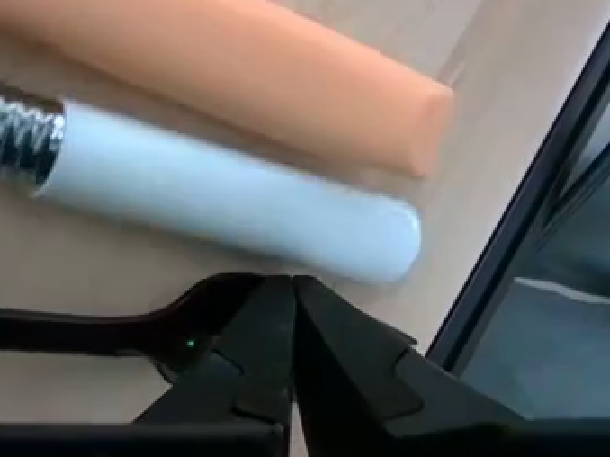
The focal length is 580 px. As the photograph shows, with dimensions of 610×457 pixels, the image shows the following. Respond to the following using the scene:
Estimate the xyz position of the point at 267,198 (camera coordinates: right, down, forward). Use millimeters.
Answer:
(-7, -5, 98)

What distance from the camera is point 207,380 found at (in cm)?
6.6

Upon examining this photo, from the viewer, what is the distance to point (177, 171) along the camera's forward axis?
85 millimetres

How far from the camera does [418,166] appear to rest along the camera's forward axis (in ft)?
0.348

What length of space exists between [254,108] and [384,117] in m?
0.023

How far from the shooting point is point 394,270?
0.125 m

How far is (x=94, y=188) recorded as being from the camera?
0.078 metres

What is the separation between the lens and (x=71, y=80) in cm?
7.8

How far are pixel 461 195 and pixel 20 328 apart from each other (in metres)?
0.110

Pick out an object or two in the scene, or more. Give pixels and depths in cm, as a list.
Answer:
- white handle (220,189): 9.1 cm
- orange handle (198,20): 7.7 cm

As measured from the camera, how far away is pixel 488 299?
0.554ft

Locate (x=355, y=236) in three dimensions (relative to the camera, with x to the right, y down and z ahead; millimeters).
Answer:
(9, 1, 113)

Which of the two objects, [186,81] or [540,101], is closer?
[186,81]

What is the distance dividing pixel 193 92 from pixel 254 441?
0.059 meters

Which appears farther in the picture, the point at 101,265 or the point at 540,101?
the point at 540,101

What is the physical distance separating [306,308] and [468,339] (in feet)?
0.298

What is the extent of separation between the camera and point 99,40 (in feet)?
0.237

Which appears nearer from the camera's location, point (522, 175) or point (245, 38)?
point (245, 38)
